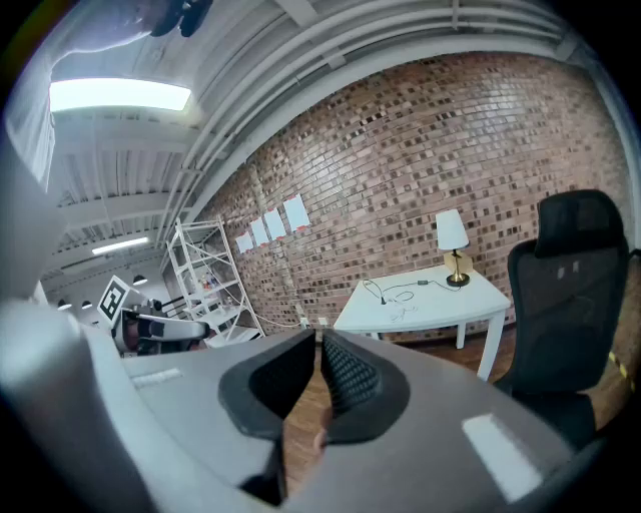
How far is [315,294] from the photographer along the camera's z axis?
58.04 inches

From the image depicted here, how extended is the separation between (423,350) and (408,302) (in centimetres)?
84.5

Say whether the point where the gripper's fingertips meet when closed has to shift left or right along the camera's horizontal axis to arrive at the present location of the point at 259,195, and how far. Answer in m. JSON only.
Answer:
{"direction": "left", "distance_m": 0.643}

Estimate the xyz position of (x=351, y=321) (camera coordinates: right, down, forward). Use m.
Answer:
(0.156, 0.335, 0.713)

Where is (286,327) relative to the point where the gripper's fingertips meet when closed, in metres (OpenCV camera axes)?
(-0.413, 0.879, 1.695)

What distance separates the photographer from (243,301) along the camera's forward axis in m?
2.022

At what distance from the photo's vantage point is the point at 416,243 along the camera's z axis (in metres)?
0.979

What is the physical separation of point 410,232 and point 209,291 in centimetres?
219.5

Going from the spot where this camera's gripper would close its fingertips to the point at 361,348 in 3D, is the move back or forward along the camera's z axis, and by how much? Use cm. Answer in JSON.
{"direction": "back", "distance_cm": 3.2}

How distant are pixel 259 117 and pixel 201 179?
1.530 meters

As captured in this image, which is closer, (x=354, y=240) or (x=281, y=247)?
(x=354, y=240)

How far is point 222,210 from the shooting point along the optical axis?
1893 millimetres

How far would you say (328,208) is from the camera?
1.221 meters

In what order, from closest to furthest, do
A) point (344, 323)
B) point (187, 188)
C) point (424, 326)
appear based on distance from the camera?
1. point (424, 326)
2. point (344, 323)
3. point (187, 188)

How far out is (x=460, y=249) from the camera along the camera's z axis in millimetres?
834

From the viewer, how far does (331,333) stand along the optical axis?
10.1 centimetres

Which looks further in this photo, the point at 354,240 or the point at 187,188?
the point at 187,188

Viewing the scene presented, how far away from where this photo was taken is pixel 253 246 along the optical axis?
68.27 inches

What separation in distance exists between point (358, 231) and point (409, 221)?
38.6 cm

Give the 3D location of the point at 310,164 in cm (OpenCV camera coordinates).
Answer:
(-7.6, -77.2, 119.3)

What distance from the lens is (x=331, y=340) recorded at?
94 mm

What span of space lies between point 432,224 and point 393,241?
11.97 inches

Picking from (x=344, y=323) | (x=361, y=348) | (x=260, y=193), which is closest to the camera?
(x=361, y=348)

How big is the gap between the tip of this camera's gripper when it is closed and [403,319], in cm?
64.4

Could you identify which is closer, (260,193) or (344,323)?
(344,323)

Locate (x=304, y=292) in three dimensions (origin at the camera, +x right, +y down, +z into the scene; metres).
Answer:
(-0.153, 0.391, 1.531)

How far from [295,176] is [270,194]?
13.51 inches
